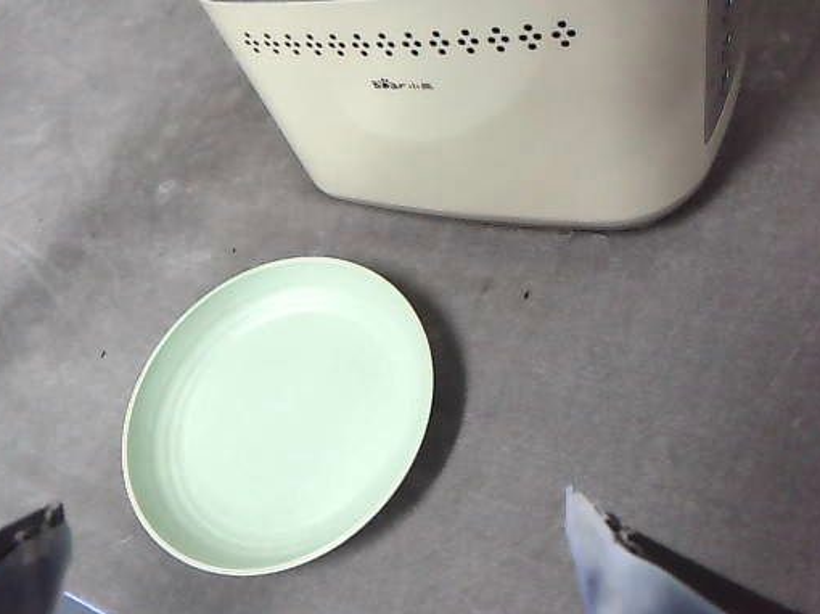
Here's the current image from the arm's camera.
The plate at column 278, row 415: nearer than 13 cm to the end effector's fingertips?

no

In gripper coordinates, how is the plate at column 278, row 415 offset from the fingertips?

left by 2.8 cm, down by 10.1 cm, forward by 27.9 cm

